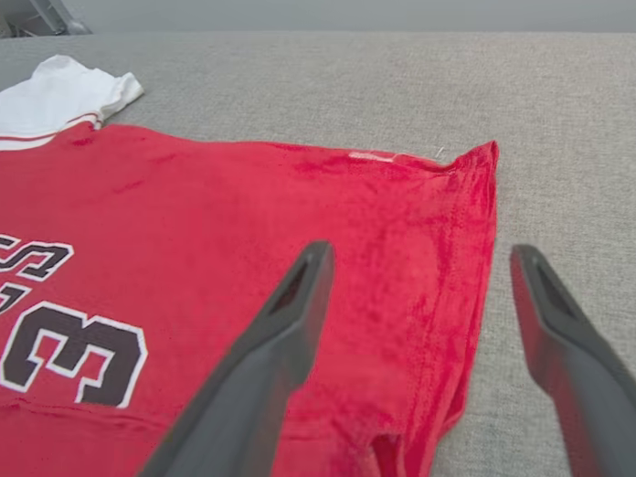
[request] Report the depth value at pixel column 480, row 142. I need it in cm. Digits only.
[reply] 26.0
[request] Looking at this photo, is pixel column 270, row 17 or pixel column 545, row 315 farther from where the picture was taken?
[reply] pixel column 270, row 17
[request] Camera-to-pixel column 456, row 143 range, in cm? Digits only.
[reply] 26.3
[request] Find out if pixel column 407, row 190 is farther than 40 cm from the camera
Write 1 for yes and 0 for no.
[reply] 0
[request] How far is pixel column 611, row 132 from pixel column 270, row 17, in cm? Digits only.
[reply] 54.1
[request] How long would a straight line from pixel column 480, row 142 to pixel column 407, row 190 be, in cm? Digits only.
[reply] 6.0
